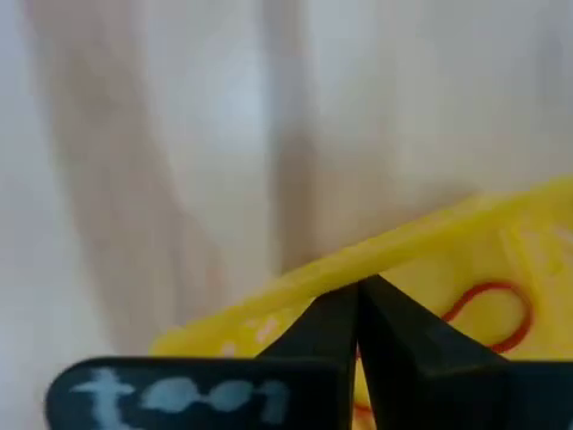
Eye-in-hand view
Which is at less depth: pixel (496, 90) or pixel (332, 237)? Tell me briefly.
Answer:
Pixel (496, 90) and pixel (332, 237) differ in depth, and the closer of them is pixel (496, 90).
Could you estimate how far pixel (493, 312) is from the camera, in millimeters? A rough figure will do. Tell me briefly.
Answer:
From the lens, pixel (493, 312) is about 129 mm away.
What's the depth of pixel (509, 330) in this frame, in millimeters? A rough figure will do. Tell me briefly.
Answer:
Pixel (509, 330) appears at a camera distance of 128 mm.
